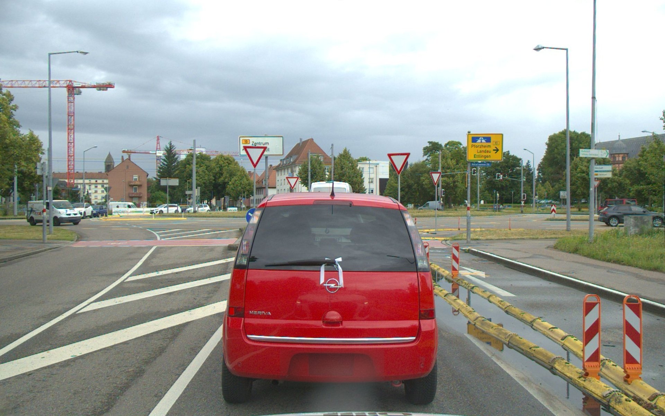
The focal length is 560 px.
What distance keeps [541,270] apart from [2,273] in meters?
13.3

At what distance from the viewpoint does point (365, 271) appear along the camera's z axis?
3.89 meters

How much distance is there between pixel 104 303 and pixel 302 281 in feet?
20.7

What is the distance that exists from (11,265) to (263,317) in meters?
15.5

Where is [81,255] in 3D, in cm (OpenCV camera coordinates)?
(-856, 162, 1868)

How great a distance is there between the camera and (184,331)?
6844 millimetres

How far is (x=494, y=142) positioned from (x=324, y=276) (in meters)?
20.8

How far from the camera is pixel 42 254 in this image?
19.4 meters

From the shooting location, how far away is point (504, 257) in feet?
53.0

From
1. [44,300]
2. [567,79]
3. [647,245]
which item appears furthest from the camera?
[567,79]

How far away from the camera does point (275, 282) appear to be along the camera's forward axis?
3928 mm

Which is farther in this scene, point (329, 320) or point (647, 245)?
point (647, 245)

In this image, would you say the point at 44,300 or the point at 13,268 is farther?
the point at 13,268

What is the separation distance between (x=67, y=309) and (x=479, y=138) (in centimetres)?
1839

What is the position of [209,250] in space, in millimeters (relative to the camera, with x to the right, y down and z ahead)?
(-4391, 1490, 19161)

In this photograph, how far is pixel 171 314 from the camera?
7.88m

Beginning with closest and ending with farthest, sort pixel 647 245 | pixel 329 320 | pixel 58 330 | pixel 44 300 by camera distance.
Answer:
pixel 329 320 → pixel 58 330 → pixel 44 300 → pixel 647 245

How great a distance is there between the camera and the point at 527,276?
42.2ft

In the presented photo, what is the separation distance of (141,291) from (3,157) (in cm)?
3094

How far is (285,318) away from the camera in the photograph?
153 inches

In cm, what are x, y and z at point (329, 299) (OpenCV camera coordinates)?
(-6, 62, 387)

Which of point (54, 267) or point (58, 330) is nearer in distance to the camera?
point (58, 330)

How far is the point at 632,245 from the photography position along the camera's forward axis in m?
17.2
